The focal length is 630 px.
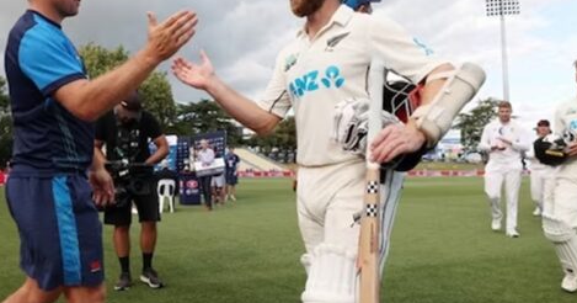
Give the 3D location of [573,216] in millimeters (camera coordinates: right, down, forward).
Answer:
(2646, 598, 6072)

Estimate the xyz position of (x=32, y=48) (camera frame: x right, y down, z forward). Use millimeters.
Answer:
(-1107, -444, 2645)

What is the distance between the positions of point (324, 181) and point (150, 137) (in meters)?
4.55

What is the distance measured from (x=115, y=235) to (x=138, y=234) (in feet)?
15.5

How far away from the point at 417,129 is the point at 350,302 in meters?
0.67

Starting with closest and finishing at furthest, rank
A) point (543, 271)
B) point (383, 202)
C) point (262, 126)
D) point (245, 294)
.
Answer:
point (383, 202), point (262, 126), point (245, 294), point (543, 271)

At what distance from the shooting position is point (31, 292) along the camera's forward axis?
2856 millimetres

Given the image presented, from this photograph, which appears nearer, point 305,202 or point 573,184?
point 305,202

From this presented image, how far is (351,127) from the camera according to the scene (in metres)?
2.62

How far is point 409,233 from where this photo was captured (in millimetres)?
10951

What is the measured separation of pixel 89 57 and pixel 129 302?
2221 inches

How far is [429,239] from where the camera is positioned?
1009 cm

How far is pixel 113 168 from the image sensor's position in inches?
256

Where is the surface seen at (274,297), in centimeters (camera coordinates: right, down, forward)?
(-13, 134, 584)

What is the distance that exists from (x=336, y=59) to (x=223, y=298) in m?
3.55

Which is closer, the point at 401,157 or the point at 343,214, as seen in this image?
the point at 401,157

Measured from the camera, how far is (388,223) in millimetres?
2724

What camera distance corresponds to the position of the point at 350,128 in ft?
8.60

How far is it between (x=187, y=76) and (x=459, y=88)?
1.38m

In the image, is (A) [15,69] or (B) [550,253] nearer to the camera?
(A) [15,69]

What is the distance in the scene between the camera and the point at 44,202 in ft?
9.01

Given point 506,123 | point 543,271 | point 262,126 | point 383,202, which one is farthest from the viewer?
point 506,123

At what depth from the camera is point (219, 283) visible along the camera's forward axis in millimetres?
6472
